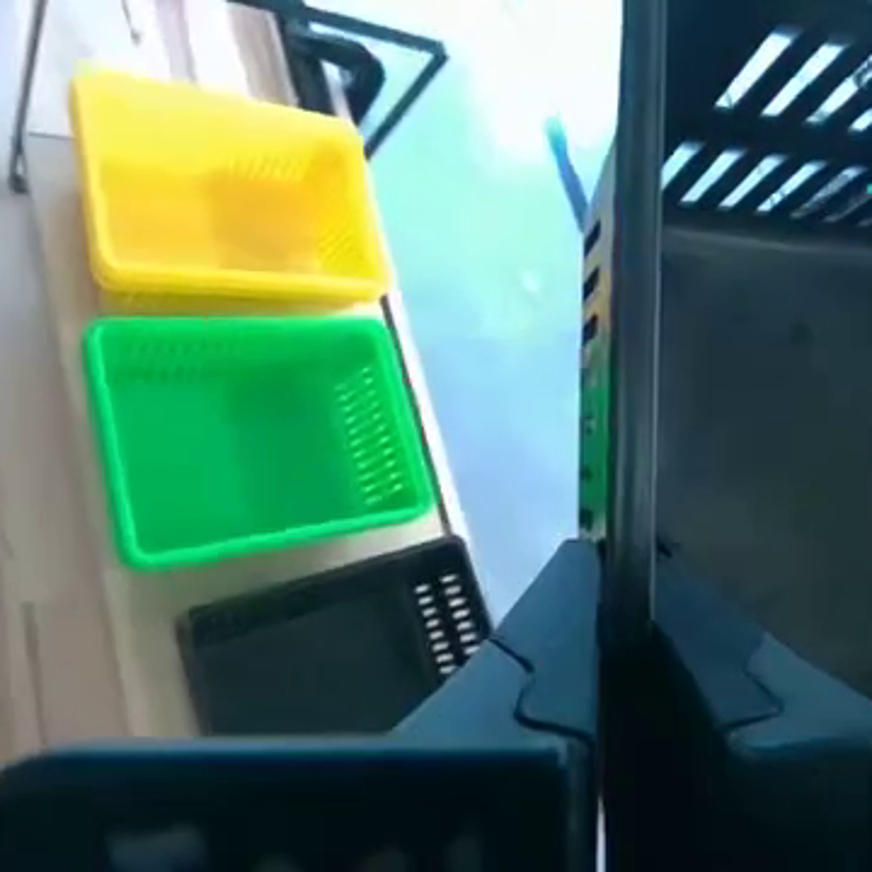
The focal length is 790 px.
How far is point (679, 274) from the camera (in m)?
0.203
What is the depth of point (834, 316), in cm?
21.3
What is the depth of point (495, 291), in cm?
185.1
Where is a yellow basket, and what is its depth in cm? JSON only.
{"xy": [224, 178], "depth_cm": 51.2}
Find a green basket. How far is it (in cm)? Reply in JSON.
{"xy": [262, 459], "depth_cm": 45.0}
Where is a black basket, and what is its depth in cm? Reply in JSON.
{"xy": [320, 655], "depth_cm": 42.7}
